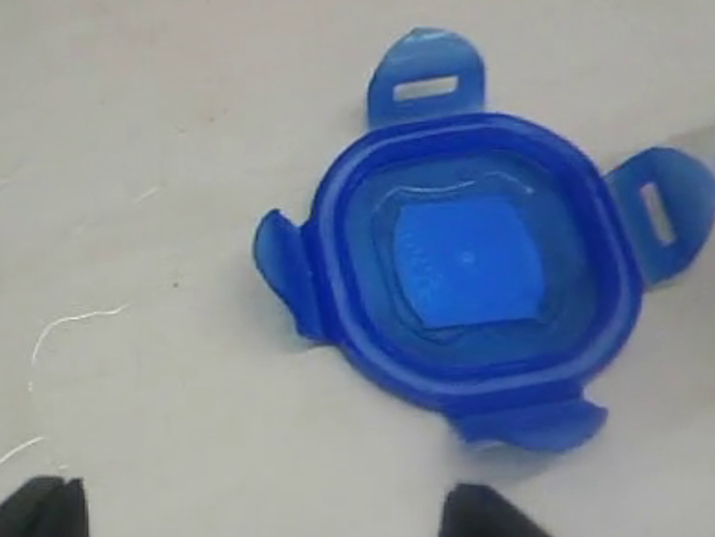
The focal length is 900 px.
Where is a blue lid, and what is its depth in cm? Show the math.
Pixel: (468, 257)
Edges: (336, 161), (632, 328)
Size in the image = √((632 − 336)² + (328 − 161)²) = 340 px
Actual size ≈ 8.8 cm
Depth = focal length × actual size / size in the image = 900 × 8.8 / 340 = 23.3 cm
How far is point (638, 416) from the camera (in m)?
0.227
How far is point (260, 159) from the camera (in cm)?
25.6
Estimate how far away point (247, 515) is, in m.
0.218
